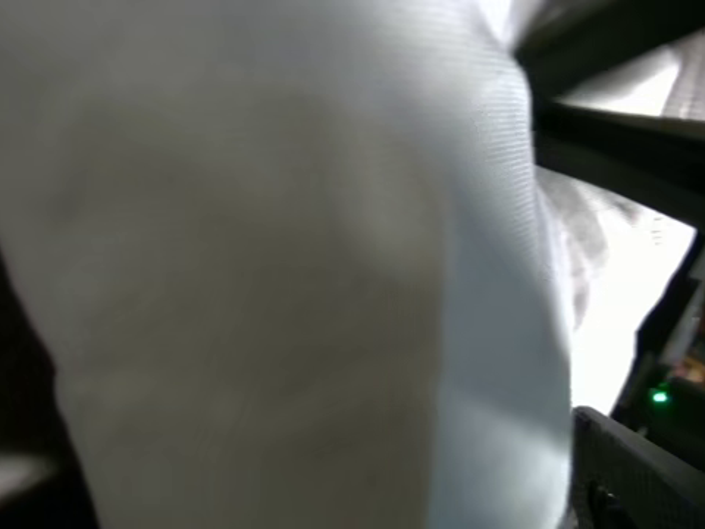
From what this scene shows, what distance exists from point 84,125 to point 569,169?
101 millimetres

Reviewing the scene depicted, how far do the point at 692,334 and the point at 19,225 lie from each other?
37.5 cm

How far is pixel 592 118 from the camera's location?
10.7 cm

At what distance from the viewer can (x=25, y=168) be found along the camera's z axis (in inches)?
2.65

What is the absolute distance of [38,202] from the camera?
69 millimetres

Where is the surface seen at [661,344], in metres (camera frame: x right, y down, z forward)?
(0.199, 0.052, 0.295)

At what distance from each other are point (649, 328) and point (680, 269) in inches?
2.13

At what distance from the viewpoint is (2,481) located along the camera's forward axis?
0.079 m

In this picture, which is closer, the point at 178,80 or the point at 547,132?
the point at 178,80

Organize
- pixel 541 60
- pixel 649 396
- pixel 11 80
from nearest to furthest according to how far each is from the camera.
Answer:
pixel 11 80
pixel 541 60
pixel 649 396

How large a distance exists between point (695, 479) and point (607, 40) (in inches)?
3.27

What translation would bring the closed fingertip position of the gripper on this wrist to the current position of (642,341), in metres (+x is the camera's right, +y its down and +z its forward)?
(0.186, 0.017, 0.206)

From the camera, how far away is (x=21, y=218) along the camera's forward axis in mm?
69

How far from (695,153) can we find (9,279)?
12.7 centimetres

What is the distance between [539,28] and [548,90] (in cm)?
1.4

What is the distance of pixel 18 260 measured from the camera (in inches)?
2.77

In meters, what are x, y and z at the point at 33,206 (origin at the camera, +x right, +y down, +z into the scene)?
(-0.045, -0.008, 0.069)

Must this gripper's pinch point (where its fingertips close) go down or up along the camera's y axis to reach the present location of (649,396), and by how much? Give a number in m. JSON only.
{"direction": "down", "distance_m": 0.047}

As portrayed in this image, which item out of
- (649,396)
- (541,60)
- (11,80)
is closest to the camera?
(11,80)

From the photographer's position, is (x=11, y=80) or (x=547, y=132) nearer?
(x=11, y=80)

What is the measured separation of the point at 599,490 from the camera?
8.1cm

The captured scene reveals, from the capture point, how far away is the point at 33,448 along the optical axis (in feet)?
0.265

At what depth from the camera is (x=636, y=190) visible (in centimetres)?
10.4

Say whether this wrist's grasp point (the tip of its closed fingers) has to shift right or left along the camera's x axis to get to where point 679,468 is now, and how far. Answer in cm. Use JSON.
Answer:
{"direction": "right", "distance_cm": 4.3}

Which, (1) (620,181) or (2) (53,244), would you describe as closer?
(2) (53,244)

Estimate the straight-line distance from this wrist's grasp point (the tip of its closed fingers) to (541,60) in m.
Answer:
0.088

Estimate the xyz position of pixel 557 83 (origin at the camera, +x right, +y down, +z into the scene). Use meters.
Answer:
(0.047, -0.042, 0.107)
